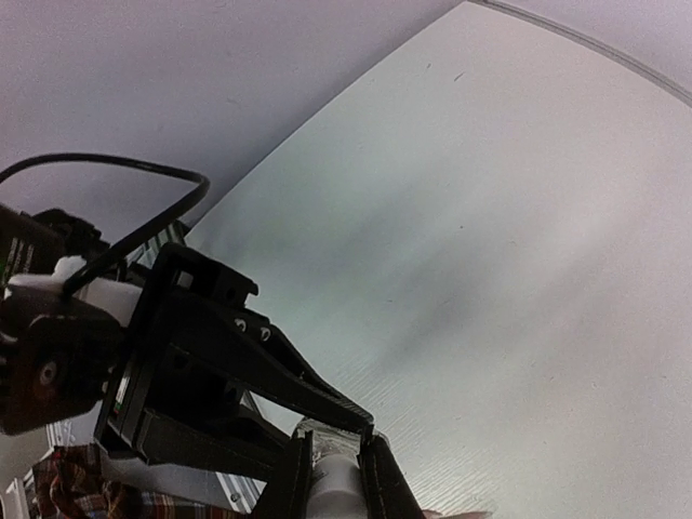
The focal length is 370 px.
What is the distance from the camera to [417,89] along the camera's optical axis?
0.528 meters

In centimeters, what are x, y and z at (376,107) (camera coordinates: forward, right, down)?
(54.9, 6.1, -24.0)

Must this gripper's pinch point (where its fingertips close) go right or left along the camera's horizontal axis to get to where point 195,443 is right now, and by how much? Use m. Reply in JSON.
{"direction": "left", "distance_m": 0.057}

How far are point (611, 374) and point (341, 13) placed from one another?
24.67 inches

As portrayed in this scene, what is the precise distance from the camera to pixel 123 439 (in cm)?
12.9

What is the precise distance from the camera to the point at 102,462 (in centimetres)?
50.7

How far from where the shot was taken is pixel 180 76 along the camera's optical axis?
470 millimetres

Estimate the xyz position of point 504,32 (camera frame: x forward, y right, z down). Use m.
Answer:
(0.502, 0.278, -0.381)

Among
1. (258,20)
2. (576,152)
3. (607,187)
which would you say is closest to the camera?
(607,187)

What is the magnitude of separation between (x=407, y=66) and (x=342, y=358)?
47.3 cm

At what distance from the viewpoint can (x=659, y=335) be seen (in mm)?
269

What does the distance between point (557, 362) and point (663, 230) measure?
0.639 ft

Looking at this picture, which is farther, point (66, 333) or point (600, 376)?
point (600, 376)

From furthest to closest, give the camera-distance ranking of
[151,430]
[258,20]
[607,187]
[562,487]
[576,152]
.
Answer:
1. [258,20]
2. [576,152]
3. [607,187]
4. [562,487]
5. [151,430]

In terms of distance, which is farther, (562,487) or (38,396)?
(562,487)

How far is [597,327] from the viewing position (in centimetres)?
30.5

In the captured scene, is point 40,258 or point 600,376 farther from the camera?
point 600,376

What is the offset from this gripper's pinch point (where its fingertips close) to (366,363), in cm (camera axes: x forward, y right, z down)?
(30.6, 2.9, 6.3)

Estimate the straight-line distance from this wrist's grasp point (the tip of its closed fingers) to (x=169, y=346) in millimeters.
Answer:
80

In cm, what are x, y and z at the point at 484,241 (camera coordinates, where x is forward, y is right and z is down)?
(39.3, 16.3, -2.1)

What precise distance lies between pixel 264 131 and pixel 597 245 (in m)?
0.531

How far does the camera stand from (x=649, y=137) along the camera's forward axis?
33.8cm

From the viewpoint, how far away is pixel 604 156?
360 mm

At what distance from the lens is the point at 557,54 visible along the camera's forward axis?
44.1 centimetres

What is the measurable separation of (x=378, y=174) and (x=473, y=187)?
131 mm

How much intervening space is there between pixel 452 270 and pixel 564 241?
0.131 metres

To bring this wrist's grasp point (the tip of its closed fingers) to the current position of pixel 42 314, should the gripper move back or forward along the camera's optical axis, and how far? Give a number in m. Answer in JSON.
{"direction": "back", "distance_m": 0.023}
